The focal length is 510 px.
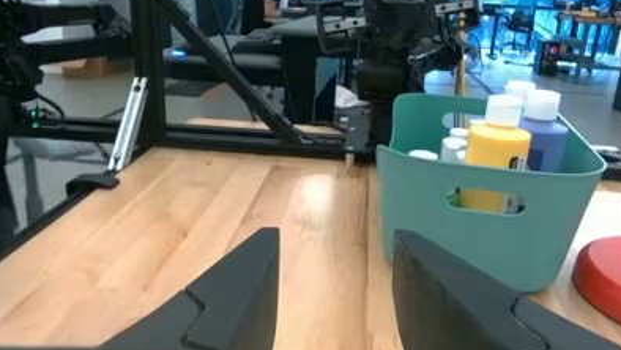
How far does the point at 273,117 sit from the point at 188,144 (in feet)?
0.465

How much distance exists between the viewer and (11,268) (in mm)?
448

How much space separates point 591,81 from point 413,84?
5782 mm

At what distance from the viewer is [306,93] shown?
124.4 centimetres

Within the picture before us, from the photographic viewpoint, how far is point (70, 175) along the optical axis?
74.9 centimetres

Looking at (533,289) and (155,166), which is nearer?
(533,289)

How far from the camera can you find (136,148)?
0.760 metres

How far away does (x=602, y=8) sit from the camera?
5.217 meters

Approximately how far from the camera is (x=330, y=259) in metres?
0.491

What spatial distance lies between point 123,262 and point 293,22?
3.044 ft

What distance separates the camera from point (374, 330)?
1.293 feet

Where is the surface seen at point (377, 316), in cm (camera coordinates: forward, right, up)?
(41.1, 5.3, -11.2)

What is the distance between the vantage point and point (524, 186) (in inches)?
15.49

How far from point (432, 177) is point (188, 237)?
0.837 ft

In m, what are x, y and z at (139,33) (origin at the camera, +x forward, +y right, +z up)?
(0.727, -0.248, 0.204)

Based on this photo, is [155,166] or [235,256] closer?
[235,256]

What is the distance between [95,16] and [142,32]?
185 mm

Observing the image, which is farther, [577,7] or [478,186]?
[577,7]

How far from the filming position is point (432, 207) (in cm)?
42.0

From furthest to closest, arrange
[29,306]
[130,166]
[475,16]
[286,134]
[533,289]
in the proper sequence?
[286,134] → [130,166] → [475,16] → [533,289] → [29,306]

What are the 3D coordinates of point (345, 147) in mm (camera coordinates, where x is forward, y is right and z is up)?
(748, 51, 40)

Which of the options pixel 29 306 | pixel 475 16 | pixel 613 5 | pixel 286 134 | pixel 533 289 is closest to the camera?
pixel 29 306

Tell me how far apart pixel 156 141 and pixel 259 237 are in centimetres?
72.6
